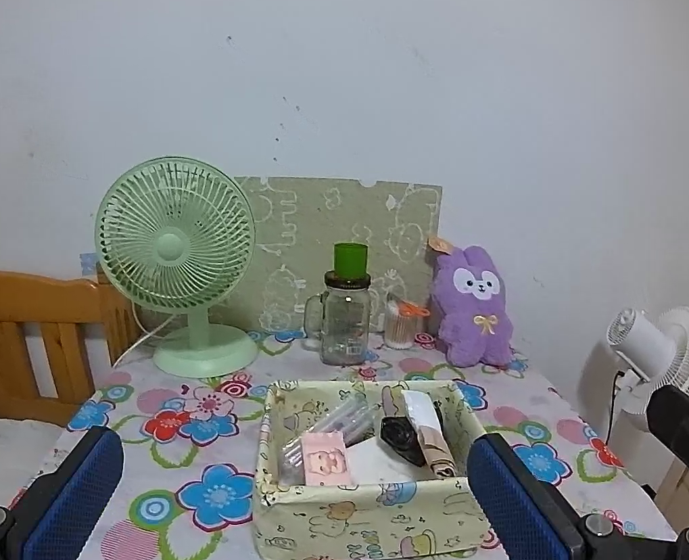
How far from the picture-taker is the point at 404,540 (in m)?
0.285

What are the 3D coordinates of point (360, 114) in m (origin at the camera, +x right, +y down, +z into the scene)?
(0.034, -0.288, 0.688)

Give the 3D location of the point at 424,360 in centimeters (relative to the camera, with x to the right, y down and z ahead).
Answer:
(13.6, 13.3, 68.4)

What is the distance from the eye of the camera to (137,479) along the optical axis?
1.179ft

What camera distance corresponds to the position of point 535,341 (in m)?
0.847

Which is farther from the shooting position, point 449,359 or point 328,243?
point 328,243

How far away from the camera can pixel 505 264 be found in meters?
0.792

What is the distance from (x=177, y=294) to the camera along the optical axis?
0.516m

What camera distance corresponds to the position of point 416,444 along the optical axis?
1.077ft

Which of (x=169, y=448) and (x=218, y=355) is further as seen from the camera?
(x=218, y=355)

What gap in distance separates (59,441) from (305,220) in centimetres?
52.9

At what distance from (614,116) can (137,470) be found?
3.501 feet

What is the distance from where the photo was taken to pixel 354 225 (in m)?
0.742

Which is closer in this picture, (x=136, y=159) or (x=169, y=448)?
(x=169, y=448)

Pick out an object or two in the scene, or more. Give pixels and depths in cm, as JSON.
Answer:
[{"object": "bunny", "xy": [474, 306], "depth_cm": 67.5}, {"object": "jar", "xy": [344, 322], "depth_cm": 63.6}]

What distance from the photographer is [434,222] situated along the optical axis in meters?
0.757

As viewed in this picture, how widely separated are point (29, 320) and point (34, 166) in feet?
1.035

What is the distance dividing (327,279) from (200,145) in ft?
1.065
